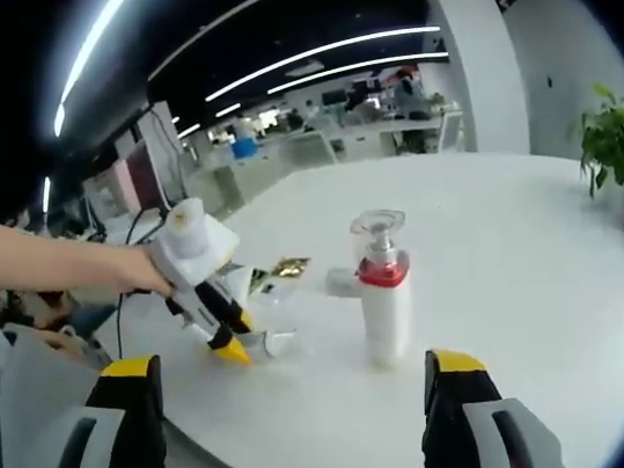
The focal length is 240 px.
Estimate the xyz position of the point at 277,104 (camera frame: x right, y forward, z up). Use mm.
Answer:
(-715, 4868, 2875)

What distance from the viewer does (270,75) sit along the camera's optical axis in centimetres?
437.6

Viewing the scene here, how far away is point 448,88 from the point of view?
3939 mm

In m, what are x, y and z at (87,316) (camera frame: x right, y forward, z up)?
(-1.278, 0.898, -0.457)

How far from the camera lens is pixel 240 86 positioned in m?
4.41

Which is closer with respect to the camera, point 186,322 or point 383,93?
point 186,322

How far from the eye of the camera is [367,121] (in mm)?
3954

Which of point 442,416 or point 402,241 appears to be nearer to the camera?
point 442,416

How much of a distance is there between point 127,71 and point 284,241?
63.8 centimetres

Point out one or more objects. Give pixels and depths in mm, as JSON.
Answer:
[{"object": "upright bottle", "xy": [383, 294], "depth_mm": 186}]

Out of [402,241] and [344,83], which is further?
[344,83]

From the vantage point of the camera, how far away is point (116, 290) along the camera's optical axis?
0.20 m

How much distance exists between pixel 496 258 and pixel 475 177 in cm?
44.4

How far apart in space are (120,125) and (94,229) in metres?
0.99

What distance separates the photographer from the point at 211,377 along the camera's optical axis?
268mm

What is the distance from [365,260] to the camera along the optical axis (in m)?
0.20

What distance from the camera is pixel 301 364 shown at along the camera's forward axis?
0.27 meters

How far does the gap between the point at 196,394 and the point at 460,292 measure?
1.266 feet
